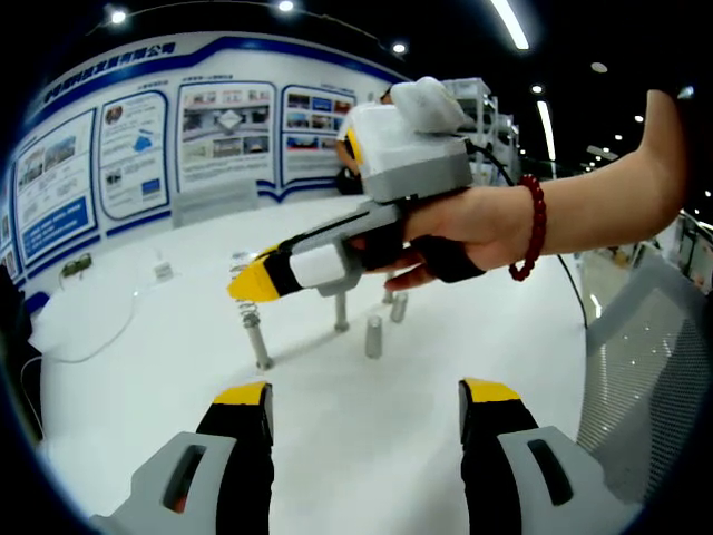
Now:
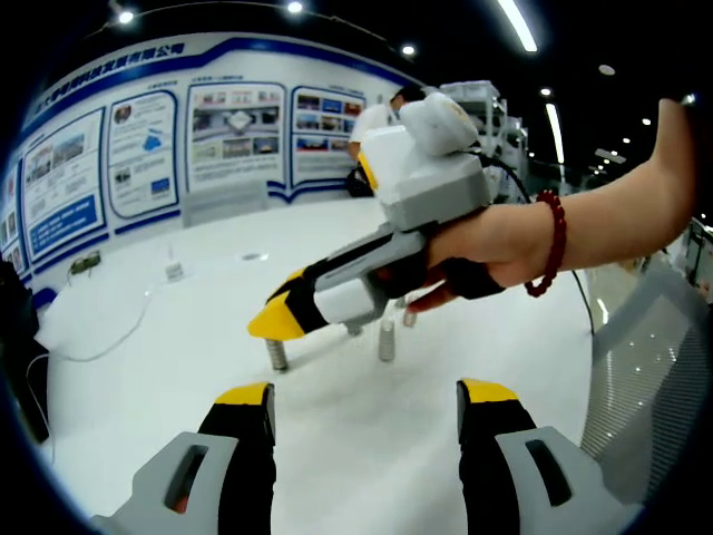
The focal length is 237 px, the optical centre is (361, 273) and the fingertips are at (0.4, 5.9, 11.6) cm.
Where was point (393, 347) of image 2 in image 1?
[381, 342]
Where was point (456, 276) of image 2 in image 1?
[434, 258]
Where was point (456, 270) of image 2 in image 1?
[434, 251]
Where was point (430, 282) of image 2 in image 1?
[408, 262]
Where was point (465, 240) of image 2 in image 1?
[443, 216]
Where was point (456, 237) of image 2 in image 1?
[434, 213]
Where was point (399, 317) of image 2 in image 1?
[387, 313]
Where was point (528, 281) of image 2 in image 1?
[510, 265]
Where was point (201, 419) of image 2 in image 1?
[198, 419]
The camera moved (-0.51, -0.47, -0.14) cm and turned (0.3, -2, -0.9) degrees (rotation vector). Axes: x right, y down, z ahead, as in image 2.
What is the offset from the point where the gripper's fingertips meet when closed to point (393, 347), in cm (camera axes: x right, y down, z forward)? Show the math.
In image 1: (381, 342)
Lens distortion: small
Without the rotation = (381, 342) rotated by (-0.3, 2, 0.9) degrees = (388, 344)
Disparity in x = 388 - 393 = -5 px, too small to triangulate
Depth by eye ~ 23.3 cm
Right of the camera ~ 3.4 cm
Down from the camera ~ 7.6 cm
From the fingertips = (right, down, depth) - fingertips = (3.4, 7.6, 23.3) - (0.4, 5.9, 11.6) = (3.0, 1.7, 11.7) cm
Between the fingers? no
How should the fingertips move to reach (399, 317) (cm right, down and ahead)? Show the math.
In image 1: (387, 313)
Lens distortion: small
Without the rotation = (387, 313) rotated by (-0.3, 2, 0.9) degrees = (395, 315)
Disparity in x = 395 - 399 = -4 px, too small to triangulate
Depth by eye ~ 29.1 cm
Right of the camera ~ 4.8 cm
Down from the camera ~ 5.5 cm
From the fingertips = (right, down, depth) - fingertips = (4.8, 5.5, 29.1) - (0.4, 5.9, 11.6) = (4.4, -0.4, 17.5) cm
Between the fingers? no
